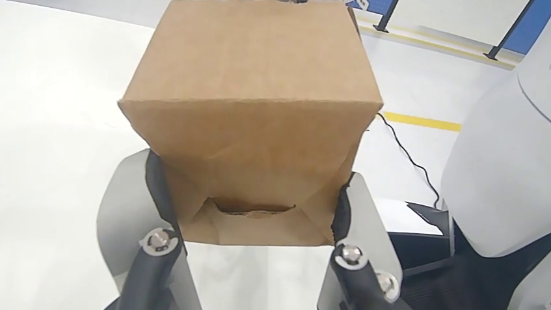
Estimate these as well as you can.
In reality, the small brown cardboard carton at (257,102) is 7.1 centimetres wide.
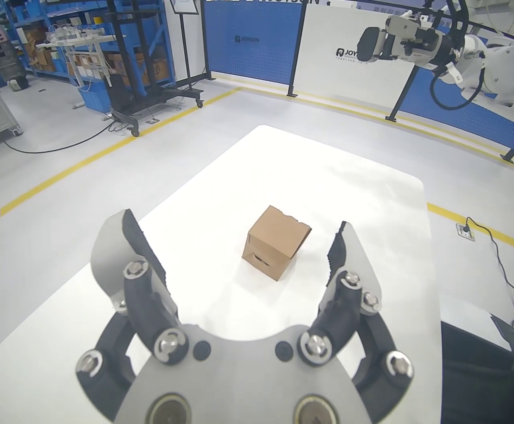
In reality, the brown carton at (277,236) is 7.8 centimetres wide.
